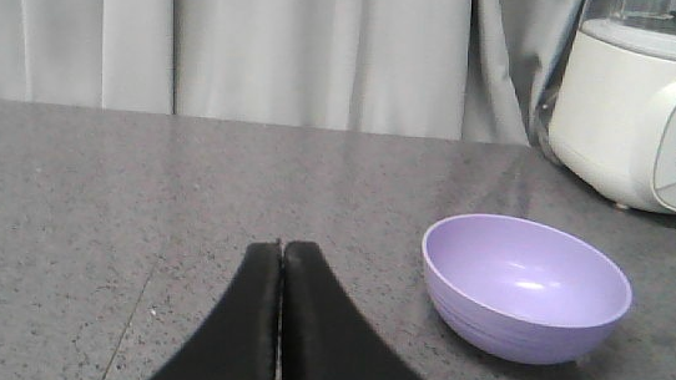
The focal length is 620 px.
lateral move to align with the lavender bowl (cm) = right 18.1
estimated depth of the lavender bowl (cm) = 46.9
